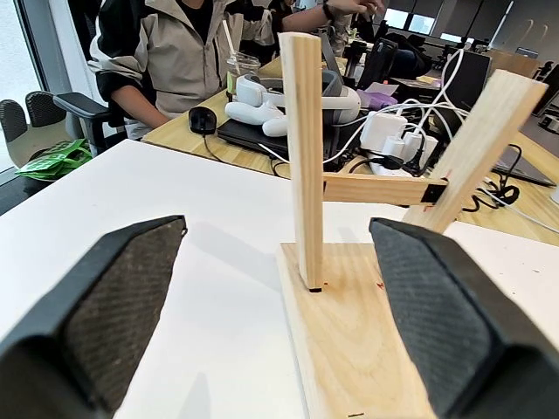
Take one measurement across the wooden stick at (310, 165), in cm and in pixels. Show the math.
Real span ≈ 22.2 cm
Edge pixels: (299, 33), (321, 289)
Span in the image = √((321 − 299)² + (289 − 33)²) = 257 px
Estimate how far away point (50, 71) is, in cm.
125.5
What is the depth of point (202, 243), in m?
0.318
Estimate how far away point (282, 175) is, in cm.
49.6
